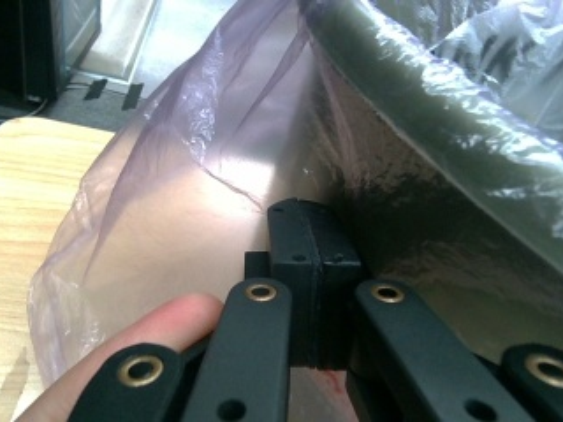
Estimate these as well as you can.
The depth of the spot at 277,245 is 8.8 cm.
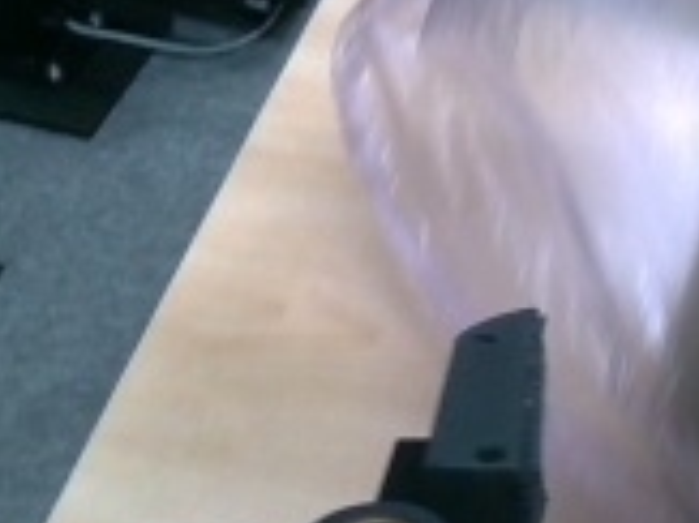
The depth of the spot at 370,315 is 25.8 cm.
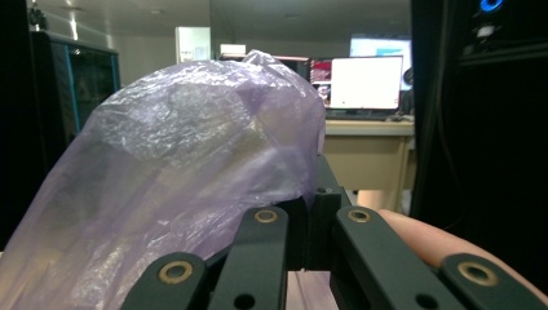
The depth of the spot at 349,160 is 170.0 cm.
